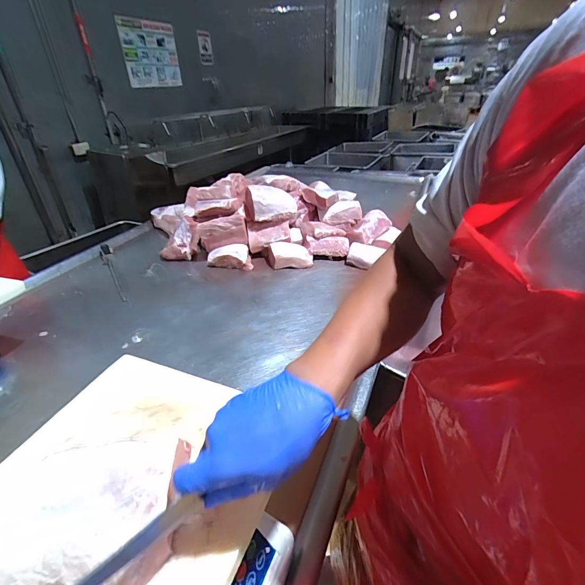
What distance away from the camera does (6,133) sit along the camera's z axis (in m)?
2.07

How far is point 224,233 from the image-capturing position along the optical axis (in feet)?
3.82

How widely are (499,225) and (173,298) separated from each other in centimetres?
94.2

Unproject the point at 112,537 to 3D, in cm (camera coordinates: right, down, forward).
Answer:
(-14.7, 20.0, 27.1)

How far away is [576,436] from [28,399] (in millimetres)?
926

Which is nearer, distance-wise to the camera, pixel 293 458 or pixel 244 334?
pixel 293 458

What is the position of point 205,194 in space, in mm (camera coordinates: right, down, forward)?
(-338, -381, 1290)

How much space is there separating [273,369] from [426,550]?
0.47 metres

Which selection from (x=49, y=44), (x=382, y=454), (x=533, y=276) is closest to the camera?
(x=533, y=276)

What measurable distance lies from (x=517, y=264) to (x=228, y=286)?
0.94 m

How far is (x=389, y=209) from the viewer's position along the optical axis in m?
1.75

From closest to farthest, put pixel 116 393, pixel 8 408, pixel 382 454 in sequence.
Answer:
pixel 382 454 < pixel 116 393 < pixel 8 408

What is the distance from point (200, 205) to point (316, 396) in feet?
3.72

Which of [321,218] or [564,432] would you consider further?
[321,218]

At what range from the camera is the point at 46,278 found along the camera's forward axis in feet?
3.80

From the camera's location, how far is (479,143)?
0.26 m

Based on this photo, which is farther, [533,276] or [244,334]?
[244,334]

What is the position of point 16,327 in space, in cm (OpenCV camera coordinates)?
(-76.9, 9.8, 92.3)

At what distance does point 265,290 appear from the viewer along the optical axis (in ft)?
3.41

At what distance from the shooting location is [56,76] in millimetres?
2136

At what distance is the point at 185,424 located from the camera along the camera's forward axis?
419 mm

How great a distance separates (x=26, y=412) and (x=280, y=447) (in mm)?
720

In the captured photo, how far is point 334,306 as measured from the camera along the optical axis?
0.93m
